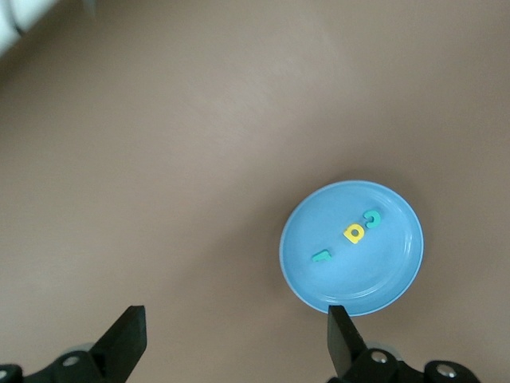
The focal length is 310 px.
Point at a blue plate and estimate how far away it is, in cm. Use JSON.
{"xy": [328, 269], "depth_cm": 45.5}
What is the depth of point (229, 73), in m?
0.409
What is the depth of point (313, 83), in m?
0.409
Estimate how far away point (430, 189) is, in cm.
43.2
